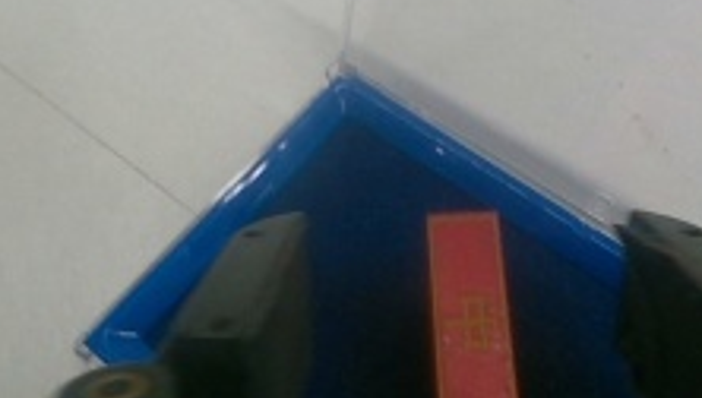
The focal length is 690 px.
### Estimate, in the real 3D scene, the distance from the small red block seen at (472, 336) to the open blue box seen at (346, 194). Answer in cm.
Roughly 6.1 centimeters

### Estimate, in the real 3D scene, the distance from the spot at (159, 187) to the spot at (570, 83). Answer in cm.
Roughly 10.7 centimeters

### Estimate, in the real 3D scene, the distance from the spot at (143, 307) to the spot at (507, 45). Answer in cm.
Roughly 11.3 centimeters

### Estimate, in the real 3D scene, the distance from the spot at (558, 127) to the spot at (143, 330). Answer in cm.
Roughly 10.7 centimeters

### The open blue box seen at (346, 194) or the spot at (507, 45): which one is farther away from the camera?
The spot at (507, 45)

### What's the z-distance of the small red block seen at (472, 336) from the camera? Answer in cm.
Roughly 9.6 centimeters

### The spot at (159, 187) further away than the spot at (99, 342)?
Yes

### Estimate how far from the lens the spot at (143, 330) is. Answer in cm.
Roughly 14.0 centimeters

